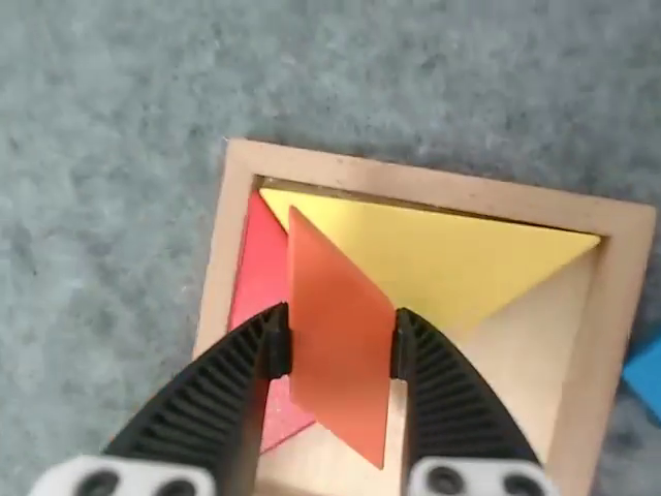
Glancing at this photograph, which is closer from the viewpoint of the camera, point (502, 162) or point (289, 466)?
point (502, 162)

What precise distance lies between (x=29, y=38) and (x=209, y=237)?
9.5cm

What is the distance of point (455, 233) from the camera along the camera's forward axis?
13.1 cm

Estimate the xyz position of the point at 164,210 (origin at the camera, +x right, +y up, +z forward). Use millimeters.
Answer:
(-54, 11, 159)

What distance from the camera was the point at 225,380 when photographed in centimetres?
9.6

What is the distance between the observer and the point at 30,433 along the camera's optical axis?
0.181 m

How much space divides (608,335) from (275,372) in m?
0.090

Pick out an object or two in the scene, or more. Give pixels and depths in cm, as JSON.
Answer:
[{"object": "red triangle", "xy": [258, 268], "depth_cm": 14.5}, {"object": "tray", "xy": [413, 181], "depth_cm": 13.3}, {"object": "yellow triangle", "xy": [434, 258], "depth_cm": 13.3}]

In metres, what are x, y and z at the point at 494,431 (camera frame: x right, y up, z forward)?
(0.030, -0.034, 0.085)

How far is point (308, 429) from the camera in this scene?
0.511ft

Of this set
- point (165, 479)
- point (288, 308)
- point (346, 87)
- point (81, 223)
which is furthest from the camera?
point (81, 223)

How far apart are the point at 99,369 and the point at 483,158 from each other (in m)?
0.150

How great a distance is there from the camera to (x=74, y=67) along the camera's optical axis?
0.527ft

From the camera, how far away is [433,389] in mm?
96

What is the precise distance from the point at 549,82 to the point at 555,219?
0.038m

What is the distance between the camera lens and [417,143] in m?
0.140

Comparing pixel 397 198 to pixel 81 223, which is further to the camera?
pixel 81 223

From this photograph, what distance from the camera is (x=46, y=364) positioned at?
6.90 inches
